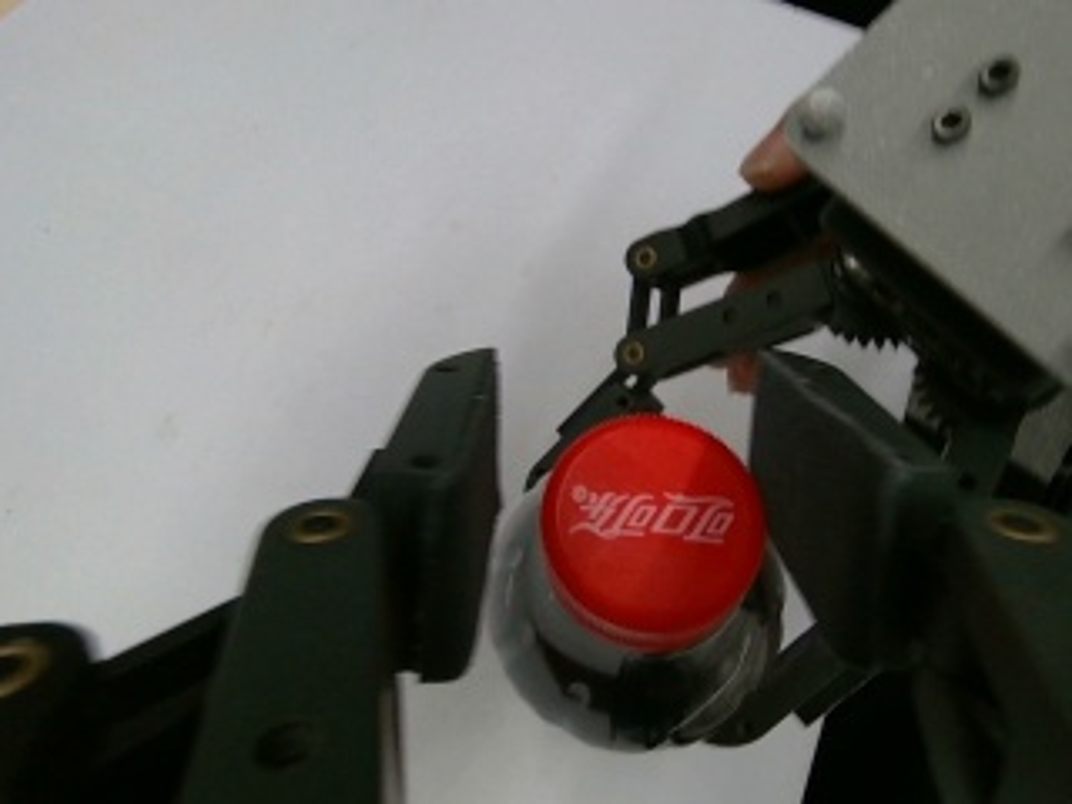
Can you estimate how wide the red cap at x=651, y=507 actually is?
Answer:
About 2.7 cm.
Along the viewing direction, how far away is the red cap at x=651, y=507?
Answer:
Approximately 9.2 cm.
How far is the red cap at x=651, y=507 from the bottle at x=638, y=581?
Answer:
~0.9 cm
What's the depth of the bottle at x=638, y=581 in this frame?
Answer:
About 8.8 cm.
